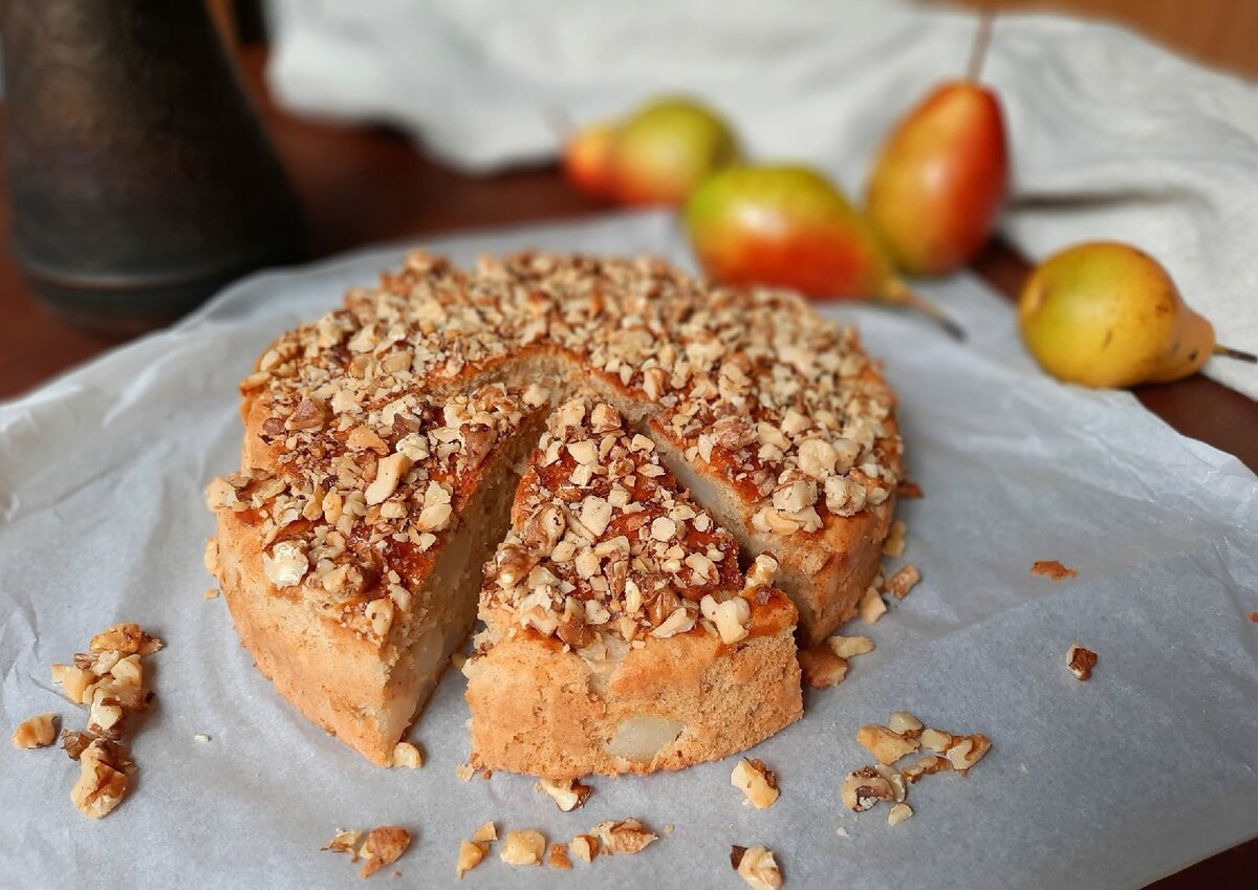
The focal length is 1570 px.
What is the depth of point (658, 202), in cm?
64.5
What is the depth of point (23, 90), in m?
0.51
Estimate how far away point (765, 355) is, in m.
0.47
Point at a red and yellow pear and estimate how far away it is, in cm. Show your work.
Pixel: (792, 237)
Edges: (691, 196), (957, 329)
Apparent span = sqrt((957 - 691)^2 + (329 - 196)^2) = 297 px
True span ≈ 10.8 cm
Distance from the camera = focal length * true span / apparent span = 1570 * 10.8 / 297 = 57.1 cm
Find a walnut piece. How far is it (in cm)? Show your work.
Pixel: (99, 782)
Edges: (96, 818), (100, 740)
Apparent span = sqrt((100 - 96)^2 + (818 - 740)^2) = 78 px
True span ≈ 1.9 cm
Distance from the camera = focal length * true span / apparent span = 1570 * 1.9 / 78 = 38.2 cm
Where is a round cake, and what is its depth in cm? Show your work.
Pixel: (453, 464)
Edges: (212, 540), (895, 479)
Apparent span = sqrt((895 - 212)^2 + (540 - 479)^2) = 686 px
True span ≈ 18.7 cm
Distance from the camera = focal length * true span / apparent span = 1570 * 18.7 / 686 = 42.8 cm
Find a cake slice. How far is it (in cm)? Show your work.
Pixel: (623, 620)
Edges: (562, 405), (665, 767)
Apparent span = sqrt((665 - 562)^2 + (767 - 405)^2) = 376 px
True span ≈ 9.6 cm
Distance from the camera = focal length * true span / apparent span = 1570 * 9.6 / 376 = 40.1 cm
